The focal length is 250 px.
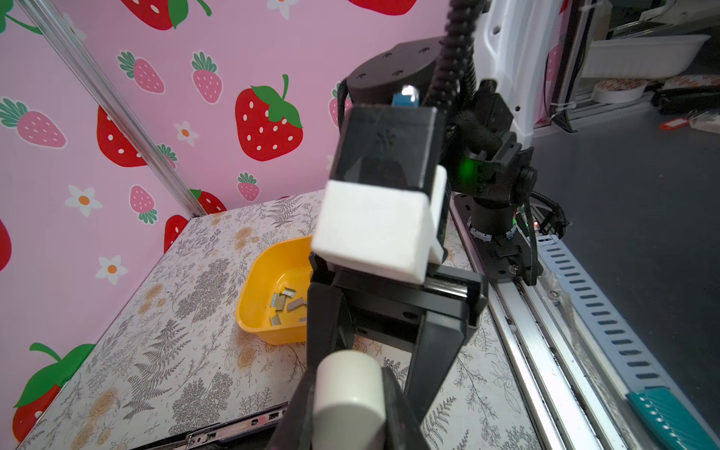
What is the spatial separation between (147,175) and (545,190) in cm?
94.6

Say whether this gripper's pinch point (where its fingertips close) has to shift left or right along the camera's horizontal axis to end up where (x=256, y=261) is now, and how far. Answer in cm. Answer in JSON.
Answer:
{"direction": "left", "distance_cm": 16.0}

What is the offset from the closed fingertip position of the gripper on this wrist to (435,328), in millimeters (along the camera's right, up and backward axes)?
(41, 10, -25)

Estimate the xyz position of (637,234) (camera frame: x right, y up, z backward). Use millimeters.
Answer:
(412, 2, -359)

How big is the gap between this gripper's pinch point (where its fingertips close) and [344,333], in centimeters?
5.2

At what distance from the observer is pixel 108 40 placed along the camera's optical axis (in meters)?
0.54

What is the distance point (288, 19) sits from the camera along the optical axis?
0.50 m

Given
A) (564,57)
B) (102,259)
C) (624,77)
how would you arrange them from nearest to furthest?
(564,57)
(102,259)
(624,77)

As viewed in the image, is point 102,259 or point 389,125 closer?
point 389,125

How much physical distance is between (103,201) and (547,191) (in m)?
0.94

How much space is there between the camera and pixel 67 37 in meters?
0.53

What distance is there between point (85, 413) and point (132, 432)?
11.7cm

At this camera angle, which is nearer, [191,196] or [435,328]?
[435,328]

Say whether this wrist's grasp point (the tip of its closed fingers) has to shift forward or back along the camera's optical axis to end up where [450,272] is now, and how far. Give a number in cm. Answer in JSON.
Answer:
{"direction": "forward", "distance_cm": 4.0}

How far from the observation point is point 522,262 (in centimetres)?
35.4

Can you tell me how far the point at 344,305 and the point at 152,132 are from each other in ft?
2.62

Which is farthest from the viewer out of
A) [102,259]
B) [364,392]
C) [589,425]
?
[102,259]

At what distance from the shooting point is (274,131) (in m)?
0.65

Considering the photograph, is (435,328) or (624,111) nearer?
(435,328)

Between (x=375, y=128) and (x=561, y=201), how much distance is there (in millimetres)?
508

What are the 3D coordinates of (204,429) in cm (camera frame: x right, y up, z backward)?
(-17.4, -21.7, -30.0)

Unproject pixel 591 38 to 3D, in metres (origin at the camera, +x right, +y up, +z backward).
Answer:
(0.471, 0.360, -0.490)

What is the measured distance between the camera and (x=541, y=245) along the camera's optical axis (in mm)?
386

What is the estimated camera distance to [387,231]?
0.07m

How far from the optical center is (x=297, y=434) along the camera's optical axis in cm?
6.3

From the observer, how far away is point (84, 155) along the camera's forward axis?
55.7cm

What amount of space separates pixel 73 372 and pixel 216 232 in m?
0.36
